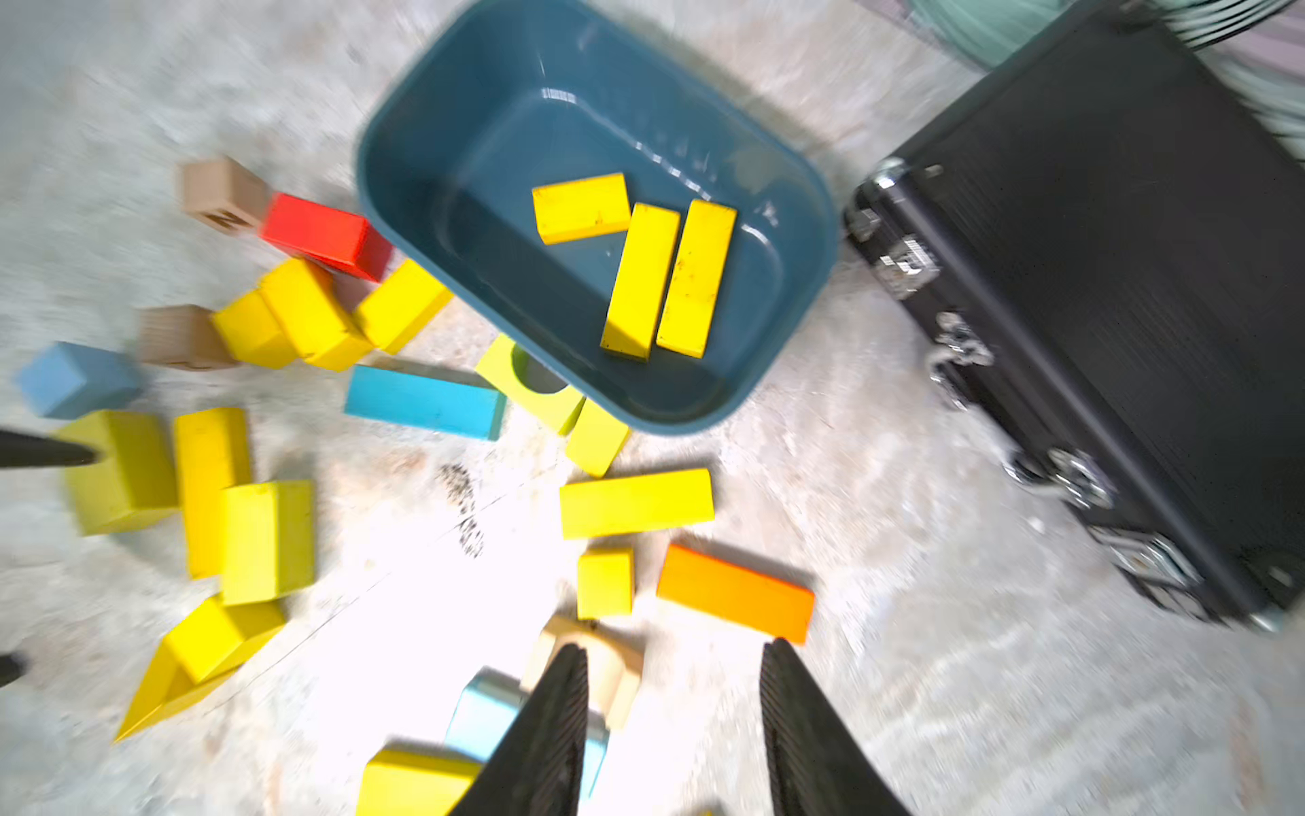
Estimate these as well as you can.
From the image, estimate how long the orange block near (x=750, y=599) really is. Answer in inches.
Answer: 3.5 inches
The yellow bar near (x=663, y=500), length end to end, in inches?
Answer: 3.5 inches
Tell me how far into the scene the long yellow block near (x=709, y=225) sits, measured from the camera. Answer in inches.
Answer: 11.4 inches
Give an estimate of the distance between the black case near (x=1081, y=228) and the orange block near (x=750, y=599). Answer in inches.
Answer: 10.7 inches
